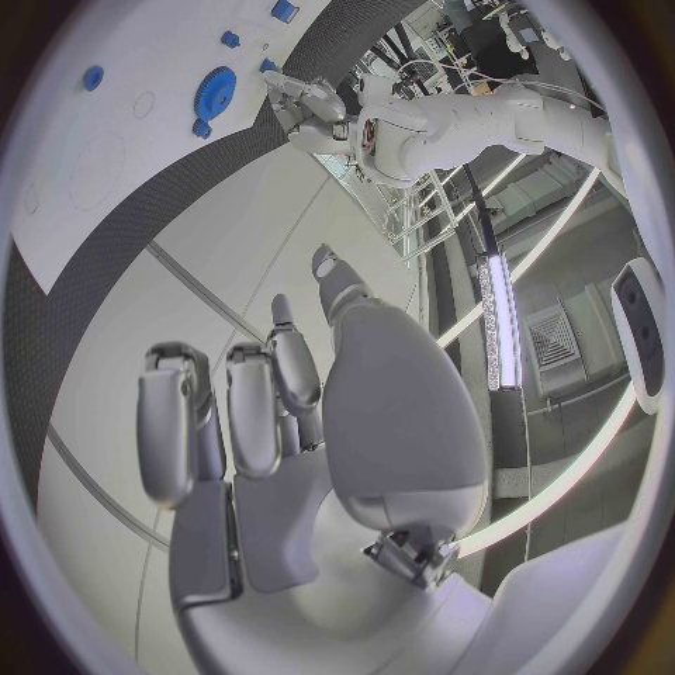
Seen from the camera, the spot at (243, 138) lies at a depth of 0.9 feet.
Given the spot at (497, 259) and the spot at (438, 307), the farther one from the lens is the spot at (438, 307).
The spot at (168, 235) sits 2.0 feet from the camera.
